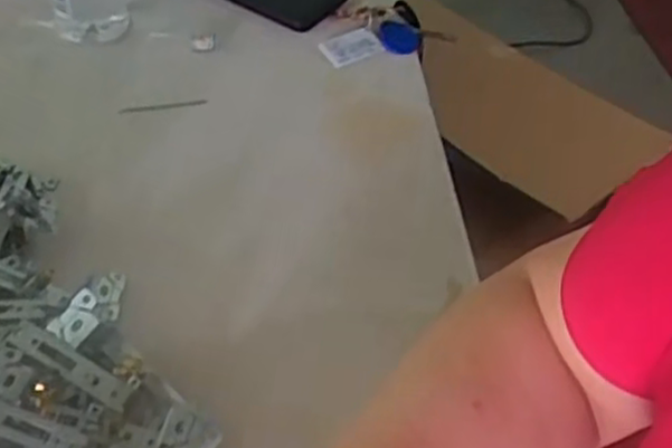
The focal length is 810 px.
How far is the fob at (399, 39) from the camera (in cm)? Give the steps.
Edge pixels: (377, 37), (422, 37)
True span ≈ 3.8 cm
Span in the image = 422 - 377 = 45 px
Depth = focal length × true span / span in the image = 810 × 3.8 / 45 = 68.4 cm
